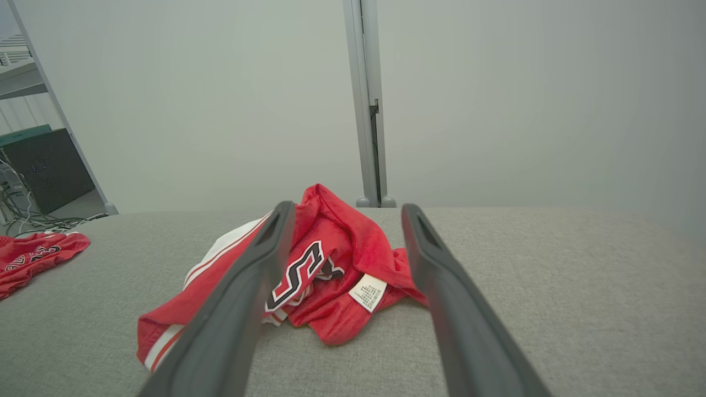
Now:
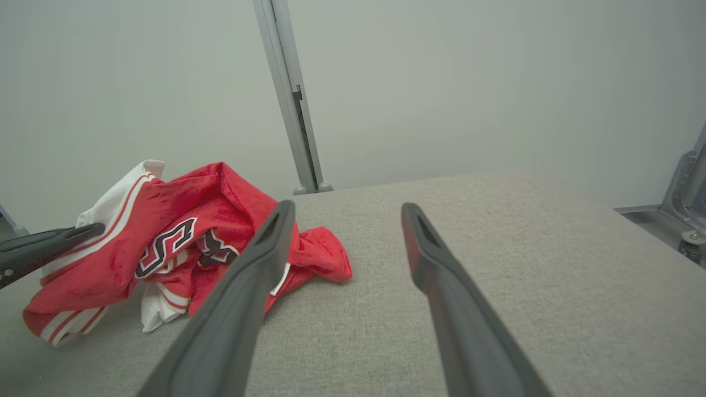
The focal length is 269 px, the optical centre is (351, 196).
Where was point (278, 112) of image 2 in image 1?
[353, 124]
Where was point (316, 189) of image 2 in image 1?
[379, 202]
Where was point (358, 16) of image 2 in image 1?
[447, 36]
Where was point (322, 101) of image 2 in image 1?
[398, 117]
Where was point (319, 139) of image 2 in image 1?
[389, 154]
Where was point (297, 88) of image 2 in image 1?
[374, 102]
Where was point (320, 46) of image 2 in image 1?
[403, 63]
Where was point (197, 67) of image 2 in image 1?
[285, 78]
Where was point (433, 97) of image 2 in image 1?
[516, 120]
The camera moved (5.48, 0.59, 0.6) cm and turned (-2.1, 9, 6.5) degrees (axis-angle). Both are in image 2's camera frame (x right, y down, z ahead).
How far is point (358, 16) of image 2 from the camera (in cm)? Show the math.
Same point in image 1: (447, 36)
Lens distortion: small
Corrected for the turn = (447, 36) rotated by (2.1, -9, -6.5) degrees = (385, 21)
Shift in x = 385 - 358 = 27 px
Pixels from centre = 385 - 351 = 34 px
Depth = (focal length · move right - pixels from centre · move ahead) / shift = (269 · 5.48 - 34 · 0.6) / 27 = (1474.12 - 20.4) / 27 = 1453.72 / 27 = 53.8 cm
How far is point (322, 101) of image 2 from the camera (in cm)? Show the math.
Same point in image 1: (398, 117)
Lens distortion: small
Corrected for the turn = (398, 117) rotated by (2.1, -9, -6.5) degrees = (346, 105)
Shift in x = 346 - 322 = 24 px
Pixels from centre = 346 - 351 = -5 px
Depth = (focal length · move right - pixels from centre · move ahead) / shift = (269 · 5.48 - (-5) · 0.6) / 24 = (1474.12 - (-3)) / 24 = 1477.12 / 24 = 61.5 cm
